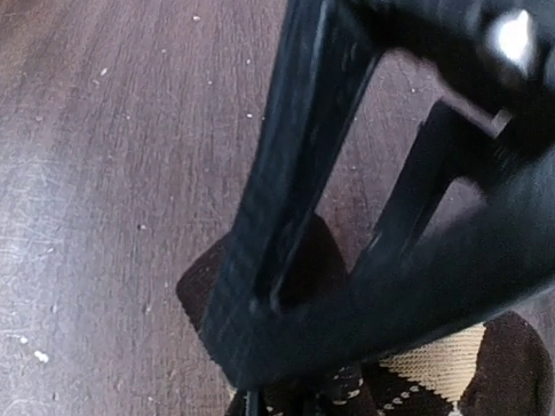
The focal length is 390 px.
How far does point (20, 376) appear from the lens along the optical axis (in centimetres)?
8.8

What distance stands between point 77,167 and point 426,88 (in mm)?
158

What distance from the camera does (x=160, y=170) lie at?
4.86 inches

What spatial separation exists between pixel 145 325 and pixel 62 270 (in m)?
0.03

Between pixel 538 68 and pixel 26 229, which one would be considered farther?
pixel 26 229

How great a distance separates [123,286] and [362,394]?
0.246 ft

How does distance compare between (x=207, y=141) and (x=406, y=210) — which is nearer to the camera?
(x=406, y=210)

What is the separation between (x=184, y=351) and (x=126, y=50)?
0.11 m

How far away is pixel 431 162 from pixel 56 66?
136 mm

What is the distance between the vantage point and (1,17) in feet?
0.41

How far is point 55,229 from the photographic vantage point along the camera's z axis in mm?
107

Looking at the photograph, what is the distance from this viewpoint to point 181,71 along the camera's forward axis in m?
0.14

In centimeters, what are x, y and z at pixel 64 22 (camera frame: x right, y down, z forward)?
(-9.0, -7.8, 13.4)

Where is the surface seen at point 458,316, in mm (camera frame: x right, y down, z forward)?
(19, 12, 37)

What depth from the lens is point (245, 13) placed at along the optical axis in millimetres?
160

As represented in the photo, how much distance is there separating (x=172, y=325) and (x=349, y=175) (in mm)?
82

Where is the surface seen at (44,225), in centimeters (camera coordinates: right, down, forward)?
(-7.3, 0.6, 10.6)

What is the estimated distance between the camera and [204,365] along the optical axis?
106 millimetres

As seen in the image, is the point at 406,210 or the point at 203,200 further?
the point at 203,200

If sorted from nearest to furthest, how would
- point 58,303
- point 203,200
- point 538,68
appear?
1. point 538,68
2. point 58,303
3. point 203,200

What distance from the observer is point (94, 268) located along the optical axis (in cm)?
10.7

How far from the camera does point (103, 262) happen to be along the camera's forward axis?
10.8cm

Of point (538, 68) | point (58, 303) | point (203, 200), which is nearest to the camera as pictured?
point (538, 68)
